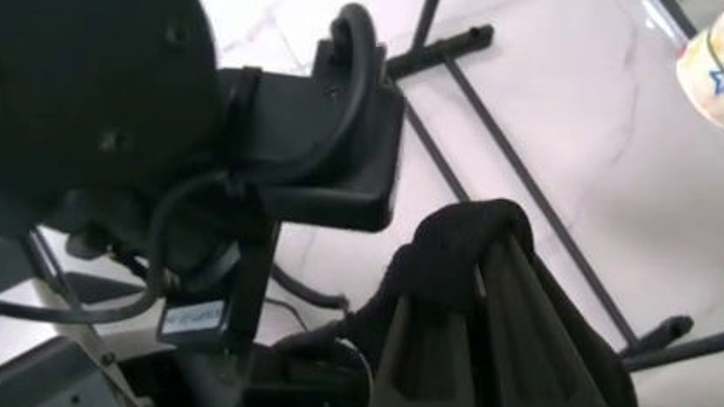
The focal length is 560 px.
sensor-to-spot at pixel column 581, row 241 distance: 107.9 centimeters.
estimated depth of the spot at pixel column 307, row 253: 99.7 centimeters.
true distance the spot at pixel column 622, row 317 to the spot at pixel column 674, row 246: 21.2 centimeters.
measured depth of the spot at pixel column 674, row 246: 109.9 centimeters.
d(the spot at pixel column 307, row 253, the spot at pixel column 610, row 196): 63.4 centimeters.
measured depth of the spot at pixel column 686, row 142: 120.9 centimeters.
